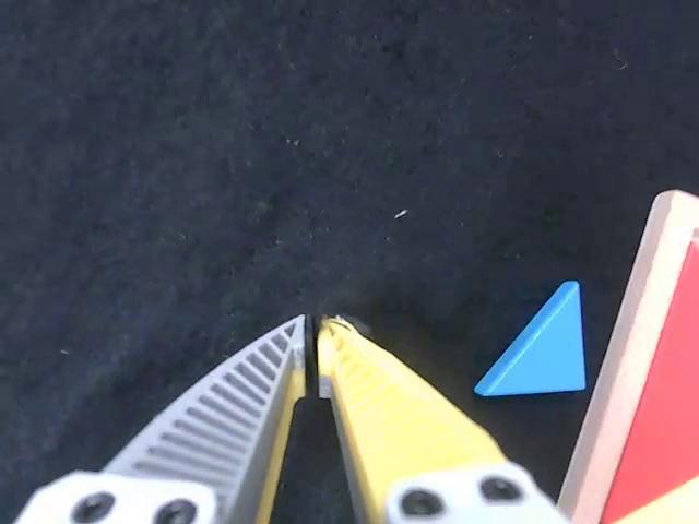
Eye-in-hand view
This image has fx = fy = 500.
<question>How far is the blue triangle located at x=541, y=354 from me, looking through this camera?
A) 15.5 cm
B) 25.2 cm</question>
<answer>A)</answer>
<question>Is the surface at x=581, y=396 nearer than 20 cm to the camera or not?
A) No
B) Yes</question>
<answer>B)</answer>
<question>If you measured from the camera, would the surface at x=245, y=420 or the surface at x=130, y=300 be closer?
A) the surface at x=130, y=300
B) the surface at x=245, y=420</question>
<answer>B)</answer>
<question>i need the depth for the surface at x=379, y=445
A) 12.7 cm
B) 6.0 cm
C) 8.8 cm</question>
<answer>C)</answer>
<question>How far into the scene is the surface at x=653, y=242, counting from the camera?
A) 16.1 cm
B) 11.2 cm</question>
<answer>A)</answer>
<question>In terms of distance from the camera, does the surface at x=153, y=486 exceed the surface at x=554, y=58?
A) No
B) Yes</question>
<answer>A)</answer>
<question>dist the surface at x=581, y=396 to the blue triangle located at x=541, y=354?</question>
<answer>2.2 cm</answer>
